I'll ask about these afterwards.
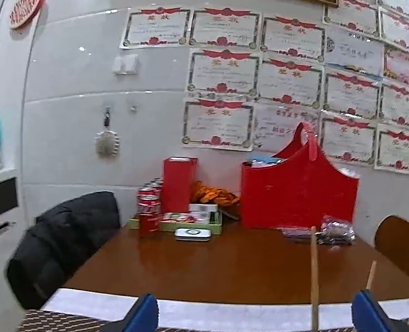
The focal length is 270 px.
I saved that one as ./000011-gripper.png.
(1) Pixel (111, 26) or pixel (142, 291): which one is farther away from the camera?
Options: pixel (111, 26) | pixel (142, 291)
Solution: pixel (111, 26)
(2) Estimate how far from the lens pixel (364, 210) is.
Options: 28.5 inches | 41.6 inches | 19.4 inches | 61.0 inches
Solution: 41.6 inches
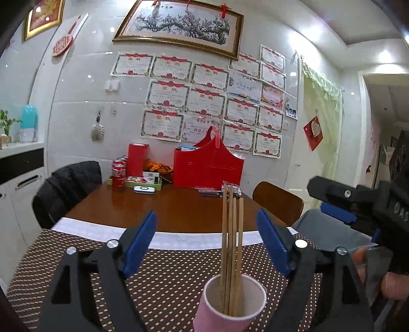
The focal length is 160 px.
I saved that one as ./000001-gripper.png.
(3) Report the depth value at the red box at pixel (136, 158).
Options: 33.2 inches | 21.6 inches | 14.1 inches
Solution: 33.2 inches
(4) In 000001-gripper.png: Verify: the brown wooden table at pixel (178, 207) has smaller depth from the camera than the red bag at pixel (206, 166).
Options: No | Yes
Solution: Yes
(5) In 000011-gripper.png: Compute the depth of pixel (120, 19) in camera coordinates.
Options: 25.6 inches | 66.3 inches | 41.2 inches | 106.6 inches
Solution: 41.2 inches
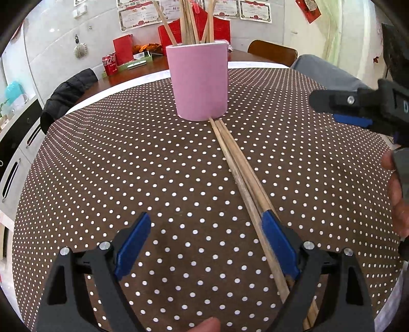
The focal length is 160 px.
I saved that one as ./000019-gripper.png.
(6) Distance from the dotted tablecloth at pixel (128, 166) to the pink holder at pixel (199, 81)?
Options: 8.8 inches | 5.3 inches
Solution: 5.3 inches
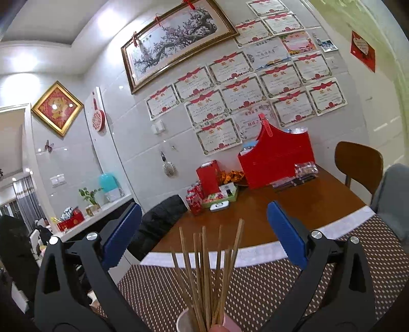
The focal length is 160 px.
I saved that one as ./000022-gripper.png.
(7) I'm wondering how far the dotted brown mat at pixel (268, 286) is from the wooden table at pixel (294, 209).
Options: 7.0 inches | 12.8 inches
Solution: 12.8 inches
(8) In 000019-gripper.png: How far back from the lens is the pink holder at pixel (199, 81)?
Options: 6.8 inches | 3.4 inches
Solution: 6.8 inches
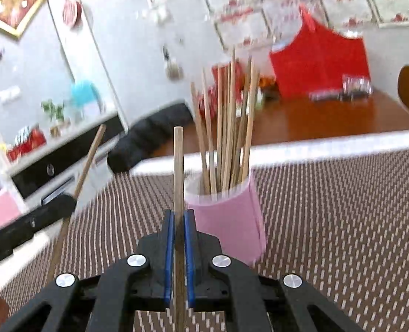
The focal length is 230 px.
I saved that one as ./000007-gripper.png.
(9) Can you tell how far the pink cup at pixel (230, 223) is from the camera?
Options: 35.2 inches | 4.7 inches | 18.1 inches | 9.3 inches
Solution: 9.3 inches
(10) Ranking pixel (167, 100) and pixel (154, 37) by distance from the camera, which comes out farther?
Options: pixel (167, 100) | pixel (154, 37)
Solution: pixel (167, 100)
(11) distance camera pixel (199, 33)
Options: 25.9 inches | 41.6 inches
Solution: 41.6 inches
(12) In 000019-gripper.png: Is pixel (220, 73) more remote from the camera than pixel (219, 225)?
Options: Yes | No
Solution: Yes
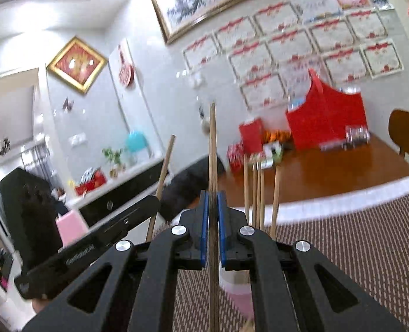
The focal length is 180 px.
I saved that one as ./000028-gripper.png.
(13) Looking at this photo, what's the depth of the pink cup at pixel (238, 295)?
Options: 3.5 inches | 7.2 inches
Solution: 7.2 inches
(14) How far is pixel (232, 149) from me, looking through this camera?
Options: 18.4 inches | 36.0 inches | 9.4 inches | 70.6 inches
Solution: 36.0 inches
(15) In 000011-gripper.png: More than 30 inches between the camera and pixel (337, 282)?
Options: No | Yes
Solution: No
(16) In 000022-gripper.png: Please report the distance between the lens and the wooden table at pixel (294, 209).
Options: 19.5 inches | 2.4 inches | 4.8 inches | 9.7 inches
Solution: 19.5 inches
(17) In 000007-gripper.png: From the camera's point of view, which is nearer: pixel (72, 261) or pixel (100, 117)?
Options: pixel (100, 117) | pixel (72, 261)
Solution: pixel (72, 261)
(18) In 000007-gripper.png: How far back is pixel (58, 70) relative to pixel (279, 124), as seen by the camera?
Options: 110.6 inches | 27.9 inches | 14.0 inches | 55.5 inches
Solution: 27.9 inches
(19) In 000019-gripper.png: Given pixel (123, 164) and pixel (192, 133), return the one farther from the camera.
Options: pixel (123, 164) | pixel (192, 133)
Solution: pixel (192, 133)
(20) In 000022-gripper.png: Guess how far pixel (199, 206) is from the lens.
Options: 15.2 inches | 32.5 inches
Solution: 32.5 inches
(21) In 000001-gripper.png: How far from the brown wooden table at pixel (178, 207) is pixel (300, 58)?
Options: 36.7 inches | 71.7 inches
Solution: 71.7 inches
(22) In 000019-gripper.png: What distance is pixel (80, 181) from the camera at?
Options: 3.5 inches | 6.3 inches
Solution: 6.3 inches
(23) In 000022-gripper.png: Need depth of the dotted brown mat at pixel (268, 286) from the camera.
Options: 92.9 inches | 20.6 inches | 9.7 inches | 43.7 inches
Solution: 9.7 inches
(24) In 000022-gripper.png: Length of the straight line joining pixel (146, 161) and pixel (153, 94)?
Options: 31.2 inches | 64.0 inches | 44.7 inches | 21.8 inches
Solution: 21.8 inches
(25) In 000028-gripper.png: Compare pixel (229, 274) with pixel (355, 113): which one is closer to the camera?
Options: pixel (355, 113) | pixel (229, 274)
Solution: pixel (229, 274)
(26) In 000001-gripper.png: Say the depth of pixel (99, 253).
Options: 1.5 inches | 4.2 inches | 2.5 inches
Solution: 2.5 inches
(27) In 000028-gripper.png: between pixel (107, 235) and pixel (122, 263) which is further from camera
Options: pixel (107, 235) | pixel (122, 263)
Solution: pixel (107, 235)
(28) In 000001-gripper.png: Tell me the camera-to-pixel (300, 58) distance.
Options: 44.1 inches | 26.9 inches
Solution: 44.1 inches
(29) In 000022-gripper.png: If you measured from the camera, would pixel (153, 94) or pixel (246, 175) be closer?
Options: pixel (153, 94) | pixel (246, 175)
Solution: pixel (246, 175)
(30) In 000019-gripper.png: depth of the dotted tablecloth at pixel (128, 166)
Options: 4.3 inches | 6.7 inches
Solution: 6.7 inches
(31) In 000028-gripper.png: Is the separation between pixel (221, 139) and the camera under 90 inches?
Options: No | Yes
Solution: Yes
